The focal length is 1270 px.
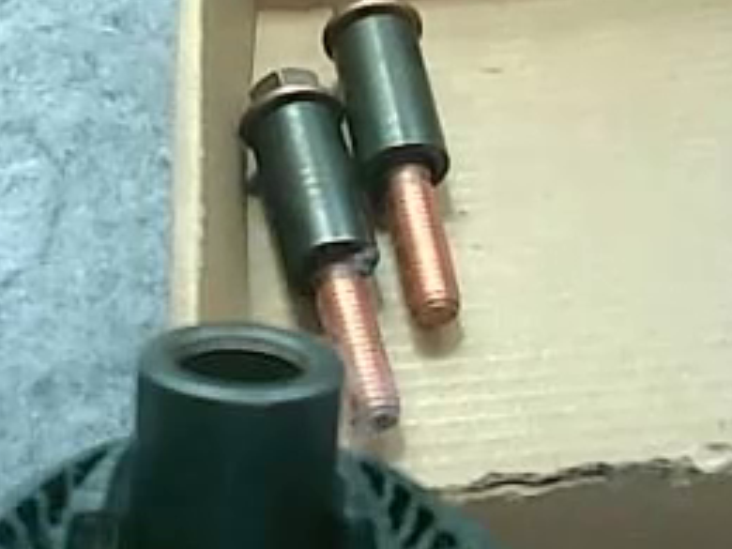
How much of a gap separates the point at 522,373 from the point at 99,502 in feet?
0.414

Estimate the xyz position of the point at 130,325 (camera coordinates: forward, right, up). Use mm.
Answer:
(241, -45, -10)

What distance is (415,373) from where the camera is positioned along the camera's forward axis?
231 mm

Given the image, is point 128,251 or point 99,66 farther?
point 99,66

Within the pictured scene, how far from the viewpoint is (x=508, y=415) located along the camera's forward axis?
8.88 inches

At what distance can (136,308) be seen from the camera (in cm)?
24.3

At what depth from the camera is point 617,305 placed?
237 millimetres

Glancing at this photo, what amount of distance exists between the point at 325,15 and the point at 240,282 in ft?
0.268

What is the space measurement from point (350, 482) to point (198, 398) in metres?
0.020

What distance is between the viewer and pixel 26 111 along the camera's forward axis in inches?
10.70

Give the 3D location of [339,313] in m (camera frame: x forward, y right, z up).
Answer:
(0.226, -0.005, -0.007)

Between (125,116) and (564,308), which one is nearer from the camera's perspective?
(564,308)

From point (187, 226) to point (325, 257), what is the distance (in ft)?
0.143

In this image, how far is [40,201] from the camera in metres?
0.258

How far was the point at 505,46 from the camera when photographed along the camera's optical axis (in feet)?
0.894

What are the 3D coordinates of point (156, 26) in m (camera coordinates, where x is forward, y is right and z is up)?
(0.284, -0.047, 0.056)

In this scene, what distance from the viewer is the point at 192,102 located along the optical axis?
20.2 cm

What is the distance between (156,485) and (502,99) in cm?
16.6

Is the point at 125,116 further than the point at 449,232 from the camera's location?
Yes

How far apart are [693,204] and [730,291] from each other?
0.066 feet

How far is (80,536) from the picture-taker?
0.368 ft
